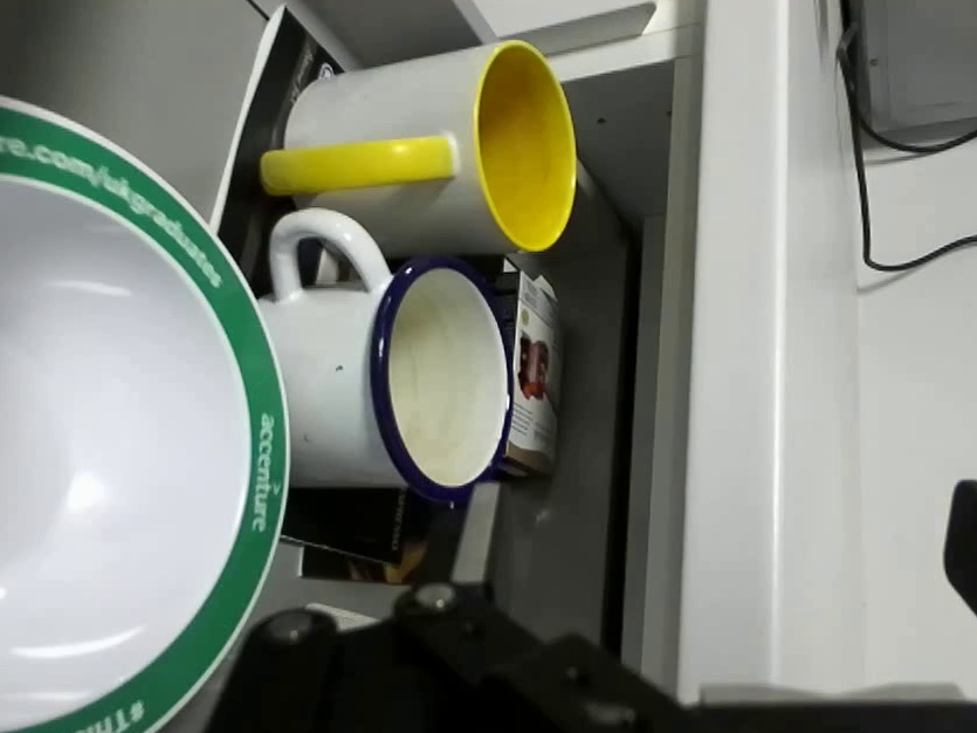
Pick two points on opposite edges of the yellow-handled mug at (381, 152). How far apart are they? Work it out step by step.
Real span ≈ 13.3 cm
Endpoints: (264, 157), (575, 144)
Span in pixels = sqrt((575 - 264)^2 + (157 - 144)^2) = 311 px
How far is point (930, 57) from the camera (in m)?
0.80
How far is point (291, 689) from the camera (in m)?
0.10
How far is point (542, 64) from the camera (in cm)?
32.8
